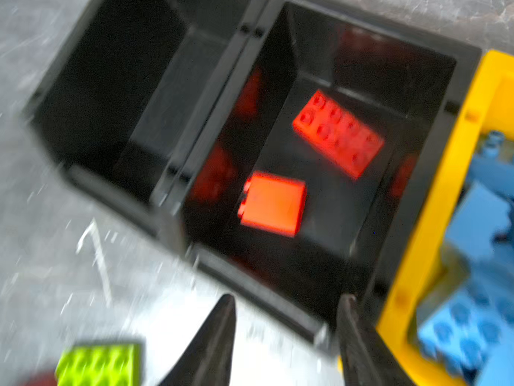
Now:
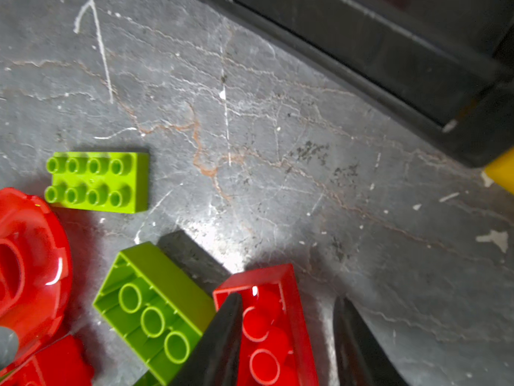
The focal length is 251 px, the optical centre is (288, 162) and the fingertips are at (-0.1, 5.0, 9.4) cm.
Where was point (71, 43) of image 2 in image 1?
[73, 259]
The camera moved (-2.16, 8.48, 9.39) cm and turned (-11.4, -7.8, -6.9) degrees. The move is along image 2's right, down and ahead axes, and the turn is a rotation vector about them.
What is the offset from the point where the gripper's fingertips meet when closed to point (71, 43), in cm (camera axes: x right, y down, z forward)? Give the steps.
Same point in image 1: (73, 259)
Lens distortion: small, but non-square pixels can throw off triangulation
Depth by eye: about 16.5 cm
Right of the camera: about -14.3 cm
Down from the camera: about -7.3 cm
Offset = (right, down, depth) - fingertips = (-14.3, -7.3, 16.5) - (-0.1, 5.0, 9.4) = (-14.2, -12.3, 7.1) cm
Would the fingertips close on that exact spot? no
